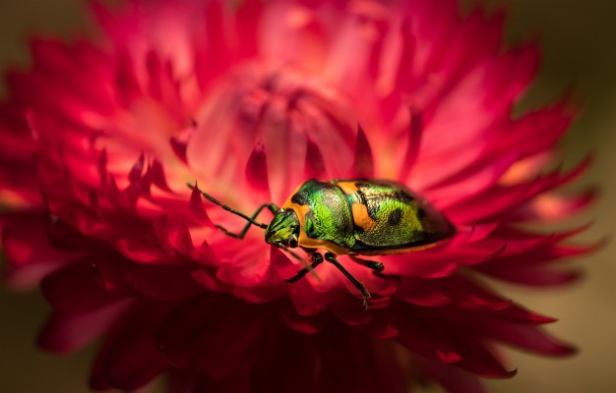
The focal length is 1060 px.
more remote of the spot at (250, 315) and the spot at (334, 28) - The spot at (334, 28)
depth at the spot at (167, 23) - 87mm
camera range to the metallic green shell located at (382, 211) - 68mm
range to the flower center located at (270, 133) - 75mm
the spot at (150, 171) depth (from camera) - 69mm
